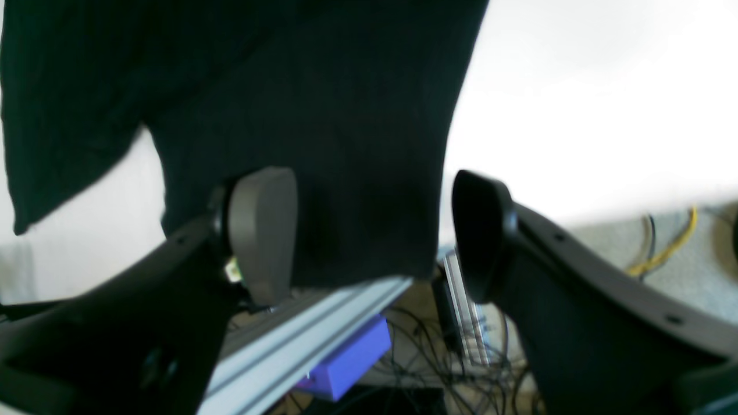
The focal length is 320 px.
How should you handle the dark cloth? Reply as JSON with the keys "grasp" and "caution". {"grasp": "pinch a loose edge or fold between the fingertips", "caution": "lift slowly so it doesn't snag or slide off the table"}
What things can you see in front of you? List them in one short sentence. I can see a dark cloth on a white surface, metal rails, a purple box-like object, tangled dark cables, a yellow cable and a speckled floor.
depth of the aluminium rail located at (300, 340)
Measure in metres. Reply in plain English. The depth at the aluminium rail located at (300, 340) is 0.315 m.
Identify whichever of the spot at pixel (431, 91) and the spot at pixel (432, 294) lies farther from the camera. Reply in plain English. For the spot at pixel (431, 91) versus the spot at pixel (432, 294), the deeper object is the spot at pixel (432, 294).
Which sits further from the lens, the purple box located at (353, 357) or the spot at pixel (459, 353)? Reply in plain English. Out of the spot at pixel (459, 353) and the purple box located at (353, 357), the one further from the camera is the spot at pixel (459, 353).
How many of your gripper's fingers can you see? I can see two of my gripper's fingers.
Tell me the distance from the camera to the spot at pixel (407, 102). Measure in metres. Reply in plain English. Seen from the camera, the spot at pixel (407, 102) lies at a depth of 0.195 m.
